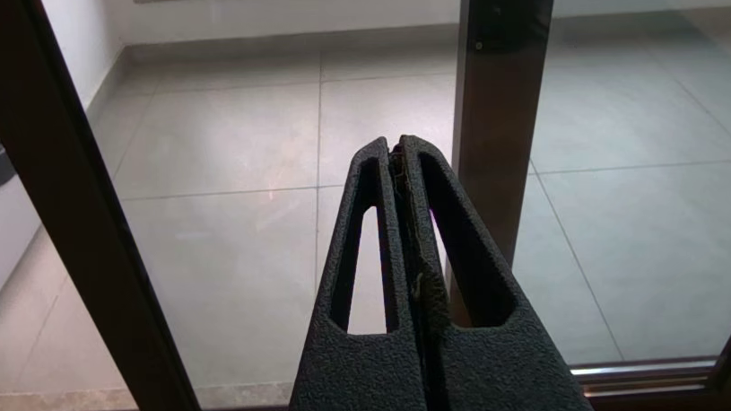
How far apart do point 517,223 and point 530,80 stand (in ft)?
0.620

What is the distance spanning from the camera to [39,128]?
55.5 centimetres

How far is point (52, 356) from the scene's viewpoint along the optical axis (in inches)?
46.51

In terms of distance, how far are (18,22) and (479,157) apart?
45.3 centimetres

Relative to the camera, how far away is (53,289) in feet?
4.264

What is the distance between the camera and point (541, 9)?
1.619 ft

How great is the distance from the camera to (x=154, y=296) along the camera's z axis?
2.464 feet

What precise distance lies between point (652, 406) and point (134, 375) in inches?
31.54

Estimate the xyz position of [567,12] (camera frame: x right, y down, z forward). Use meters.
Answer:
(0.175, -0.168, 0.495)

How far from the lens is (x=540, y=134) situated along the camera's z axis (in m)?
0.584

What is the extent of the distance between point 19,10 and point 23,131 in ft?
0.427

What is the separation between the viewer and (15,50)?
1.641 ft

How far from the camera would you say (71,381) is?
44.78 inches

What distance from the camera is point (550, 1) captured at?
0.488m

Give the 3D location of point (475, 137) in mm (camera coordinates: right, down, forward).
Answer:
(113, -70, 590)

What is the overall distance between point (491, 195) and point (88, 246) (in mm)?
466

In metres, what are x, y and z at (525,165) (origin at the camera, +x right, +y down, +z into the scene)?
(0.169, -0.043, 0.611)

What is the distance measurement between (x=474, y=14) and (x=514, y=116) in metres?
0.117
